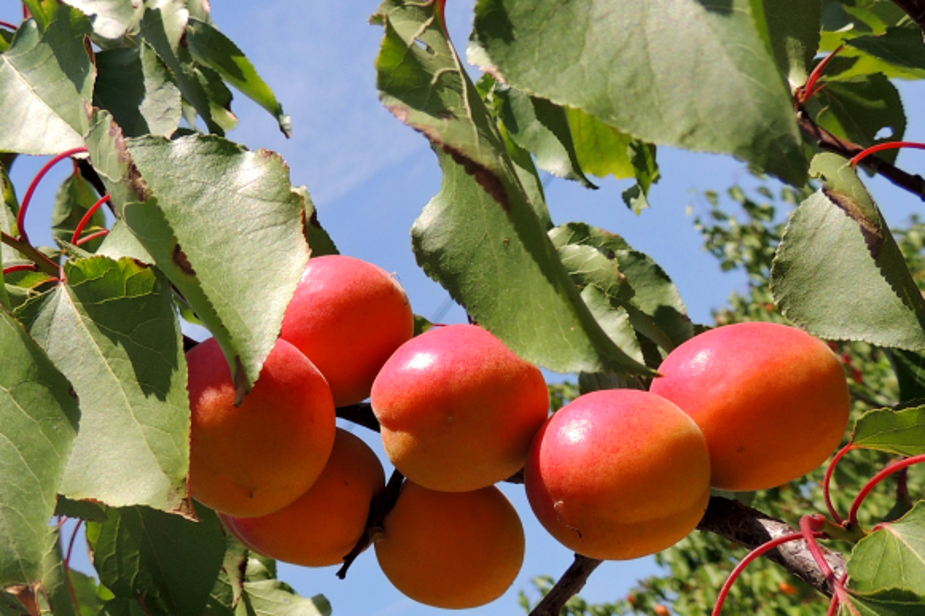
Question: depth of the green leaf at pixel x=483, y=204
Answer: Roughly 24.2 centimetres

Question: Find the depth of the cluster of apricot at pixel x=491, y=441.
Answer: Roughly 30.6 centimetres

Question: From where the camera stands, is the point at x=694, y=45 or the apricot at pixel x=760, y=400 closer?
Answer: The point at x=694, y=45

Question: Which sits further from the lens, the point at x=437, y=532 or the point at x=188, y=159?
Answer: The point at x=437, y=532

Question: the depth at the point at x=269, y=230?
Answer: Roughly 24.5 centimetres

